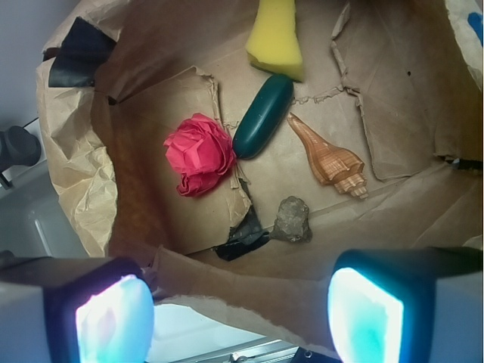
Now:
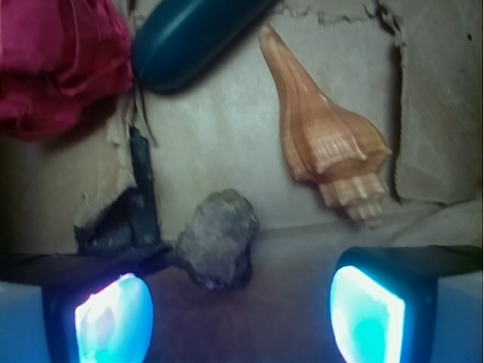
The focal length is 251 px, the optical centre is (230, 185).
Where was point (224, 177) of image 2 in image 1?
[286, 190]
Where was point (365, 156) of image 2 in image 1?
[349, 168]
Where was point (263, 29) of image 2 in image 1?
[288, 115]
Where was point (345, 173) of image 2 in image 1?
[343, 177]
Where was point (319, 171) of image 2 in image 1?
[330, 179]
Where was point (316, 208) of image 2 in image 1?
[337, 195]
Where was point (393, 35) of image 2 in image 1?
[356, 96]
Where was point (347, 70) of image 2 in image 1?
[335, 122]
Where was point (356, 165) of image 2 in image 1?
[346, 172]
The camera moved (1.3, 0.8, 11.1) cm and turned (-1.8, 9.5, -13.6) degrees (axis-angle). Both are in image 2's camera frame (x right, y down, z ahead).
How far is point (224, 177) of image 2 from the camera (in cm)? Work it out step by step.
In image 1: (286, 190)
Lens distortion: small
Corrected for the turn = (286, 190) rotated by (1.8, -9.5, 13.6) degrees = (242, 190)
Shift in x = 242 - 224 = 18 px
Pixels from centre = 242 - 230 = 12 px
Depth = (focal length * move right - pixels from centre * move ahead) / shift = (251 * 1.3 - 12 * 11.1) / 18 = (326.3 - 133.2) / 18 = 193.1 / 18 = 10.7 cm
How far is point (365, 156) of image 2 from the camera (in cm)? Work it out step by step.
In image 1: (349, 168)
Lens distortion: small
Corrected for the turn = (349, 168) rotated by (1.8, -9.5, 13.6) degrees = (303, 183)
Shift in x = 303 - 365 = -62 px
Pixels from centre = 303 - 230 = 73 px
Depth = (focal length * move right - pixels from centre * move ahead) / shift = (251 * 1.3 - 73 * 11.1) / (-62) = (326.3 - 810.3) / (-62) = -484 / (-62) = 7.8 cm
